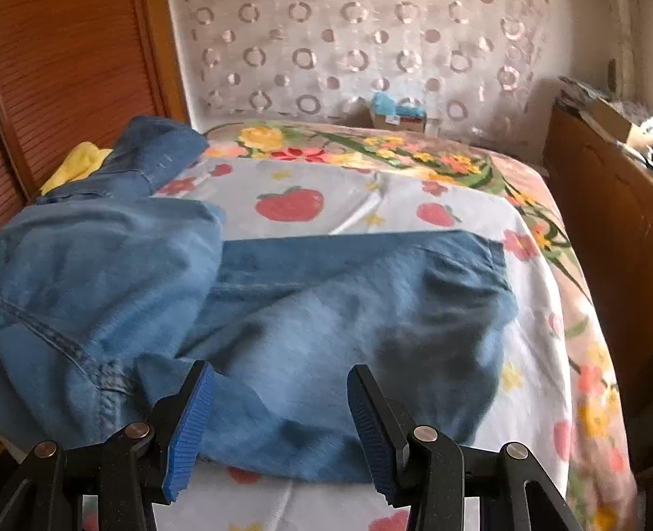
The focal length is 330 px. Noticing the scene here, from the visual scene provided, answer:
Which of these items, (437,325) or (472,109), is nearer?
(437,325)

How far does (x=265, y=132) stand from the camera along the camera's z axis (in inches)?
51.10

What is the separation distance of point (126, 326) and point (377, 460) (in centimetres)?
17.0

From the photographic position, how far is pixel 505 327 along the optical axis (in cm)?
23.4

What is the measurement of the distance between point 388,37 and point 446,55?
349 millimetres

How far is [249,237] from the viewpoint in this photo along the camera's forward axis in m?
0.322

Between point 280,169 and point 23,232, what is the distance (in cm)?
34.1

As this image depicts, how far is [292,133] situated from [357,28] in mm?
926

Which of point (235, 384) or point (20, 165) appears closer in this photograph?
point (235, 384)

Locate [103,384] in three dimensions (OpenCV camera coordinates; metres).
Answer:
(-0.124, 0.067, 0.141)

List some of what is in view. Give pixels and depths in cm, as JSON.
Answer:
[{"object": "small cardboard box", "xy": [396, 121], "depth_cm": 168.3}]

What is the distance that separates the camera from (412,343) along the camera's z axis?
0.207 m

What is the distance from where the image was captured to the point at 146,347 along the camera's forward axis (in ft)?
0.584

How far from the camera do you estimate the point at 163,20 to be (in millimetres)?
1483

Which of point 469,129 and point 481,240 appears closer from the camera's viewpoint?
point 481,240

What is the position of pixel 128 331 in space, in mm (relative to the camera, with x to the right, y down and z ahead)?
(-122, 40, 171)

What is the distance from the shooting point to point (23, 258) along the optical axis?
0.208 meters

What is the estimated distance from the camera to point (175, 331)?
0.204m
